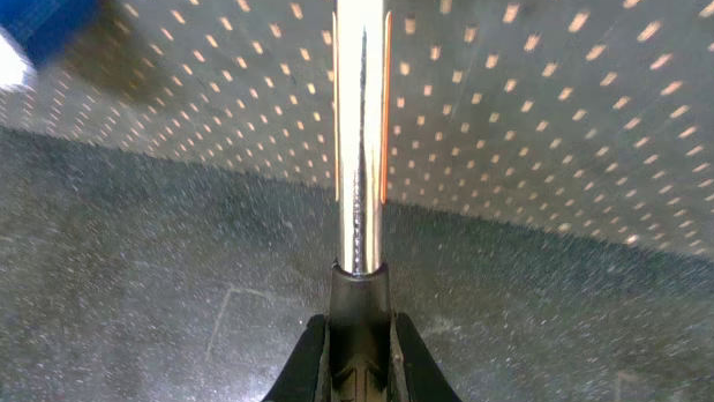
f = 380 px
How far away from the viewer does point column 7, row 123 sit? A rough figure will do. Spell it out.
thirty-seven centimetres
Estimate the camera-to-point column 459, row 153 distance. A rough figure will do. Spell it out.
twenty-four centimetres
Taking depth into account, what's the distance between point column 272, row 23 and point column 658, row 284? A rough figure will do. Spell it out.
thirty-three centimetres
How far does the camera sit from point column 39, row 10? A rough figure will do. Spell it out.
sixteen centimetres
